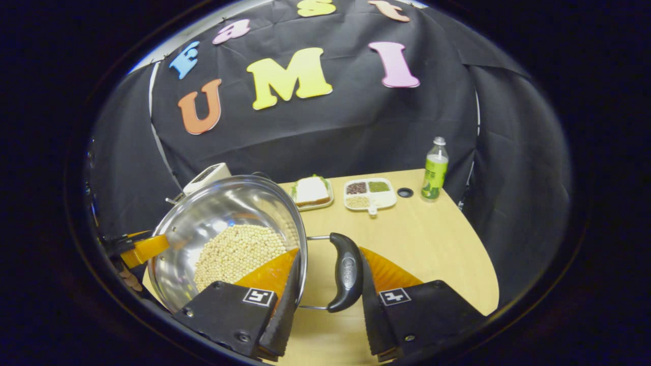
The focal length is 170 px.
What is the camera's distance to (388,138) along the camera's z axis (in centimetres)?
67.3

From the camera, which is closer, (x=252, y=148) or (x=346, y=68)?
(x=346, y=68)

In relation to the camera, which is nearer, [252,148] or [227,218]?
[227,218]

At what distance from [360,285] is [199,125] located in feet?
3.12

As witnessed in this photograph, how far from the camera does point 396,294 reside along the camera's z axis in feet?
0.20

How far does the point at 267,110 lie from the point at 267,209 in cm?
62.9

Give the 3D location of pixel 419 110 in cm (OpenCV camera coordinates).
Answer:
(41.5, -38.9, 56.8)

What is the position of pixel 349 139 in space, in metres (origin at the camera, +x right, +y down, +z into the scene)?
(0.102, -0.240, 0.691)

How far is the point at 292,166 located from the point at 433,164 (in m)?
0.61

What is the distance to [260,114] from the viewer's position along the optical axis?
25.29 inches

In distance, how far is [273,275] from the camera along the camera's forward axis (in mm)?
91

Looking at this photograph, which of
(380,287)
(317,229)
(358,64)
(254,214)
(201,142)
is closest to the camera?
(380,287)

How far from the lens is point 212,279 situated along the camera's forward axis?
14.8 cm

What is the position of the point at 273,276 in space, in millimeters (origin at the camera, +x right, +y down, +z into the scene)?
(-35, 67, 89)

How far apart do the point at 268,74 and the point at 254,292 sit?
819mm

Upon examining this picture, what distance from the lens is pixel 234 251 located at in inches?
7.64

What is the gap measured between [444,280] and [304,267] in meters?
0.32

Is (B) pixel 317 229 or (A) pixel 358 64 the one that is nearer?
(B) pixel 317 229

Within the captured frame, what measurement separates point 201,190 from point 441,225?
1.795 ft

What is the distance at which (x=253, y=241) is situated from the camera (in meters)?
0.21

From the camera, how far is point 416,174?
57.4cm

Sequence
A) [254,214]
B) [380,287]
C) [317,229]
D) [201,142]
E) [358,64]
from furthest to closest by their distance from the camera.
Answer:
[201,142] > [358,64] > [317,229] > [254,214] > [380,287]

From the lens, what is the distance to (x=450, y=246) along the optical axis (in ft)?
0.93
